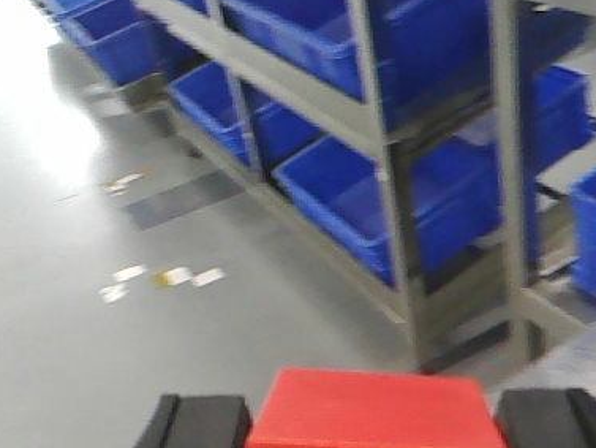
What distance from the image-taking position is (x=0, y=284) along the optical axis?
211.2 cm

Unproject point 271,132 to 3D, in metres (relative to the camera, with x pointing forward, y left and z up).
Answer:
(2.013, 0.070, 0.235)

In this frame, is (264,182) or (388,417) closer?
(388,417)

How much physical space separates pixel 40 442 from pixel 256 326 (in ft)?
1.603

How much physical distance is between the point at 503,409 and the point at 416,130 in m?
1.255

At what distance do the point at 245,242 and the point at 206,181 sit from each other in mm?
396

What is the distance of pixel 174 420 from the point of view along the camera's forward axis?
103mm

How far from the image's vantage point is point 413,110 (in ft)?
4.411

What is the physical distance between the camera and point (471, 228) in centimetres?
161.1

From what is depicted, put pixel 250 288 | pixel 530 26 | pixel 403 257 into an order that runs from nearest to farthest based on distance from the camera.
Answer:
1. pixel 530 26
2. pixel 403 257
3. pixel 250 288

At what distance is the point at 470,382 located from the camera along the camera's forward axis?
0.119 metres

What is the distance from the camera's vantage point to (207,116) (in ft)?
7.109

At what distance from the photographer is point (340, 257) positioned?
5.579ft

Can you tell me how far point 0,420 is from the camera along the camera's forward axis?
1668mm

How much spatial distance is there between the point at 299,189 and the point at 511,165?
72.8 cm

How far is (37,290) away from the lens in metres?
2.051

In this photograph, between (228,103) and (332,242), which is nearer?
(332,242)

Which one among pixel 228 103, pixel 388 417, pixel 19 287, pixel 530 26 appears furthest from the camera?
pixel 228 103

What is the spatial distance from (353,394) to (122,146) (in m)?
2.679

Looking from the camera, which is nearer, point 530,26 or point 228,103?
point 530,26

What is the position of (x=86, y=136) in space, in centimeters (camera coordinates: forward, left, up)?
(283.6, 74.3, 30.6)

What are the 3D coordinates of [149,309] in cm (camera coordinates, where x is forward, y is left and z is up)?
(189.0, 35.2, -20.3)

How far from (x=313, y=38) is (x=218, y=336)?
738 millimetres
